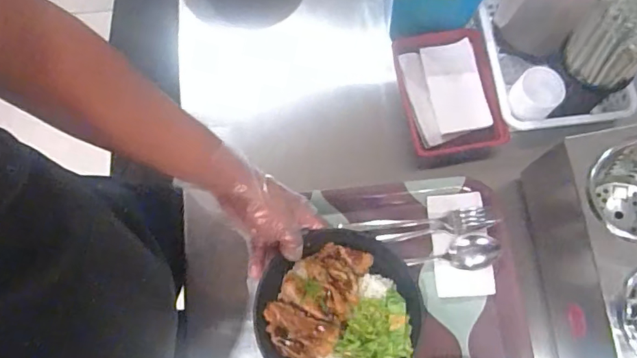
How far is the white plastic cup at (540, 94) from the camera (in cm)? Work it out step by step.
Endpoints: (507, 94), (566, 94)
Actual span ≈ 7.3 cm
Span in pixels = 566 - 507 = 59 px
Focal length ≈ 500 px
Distance = focal length * actual span / span in pixels = 500 * 7.3 / 59 = 61.9 cm
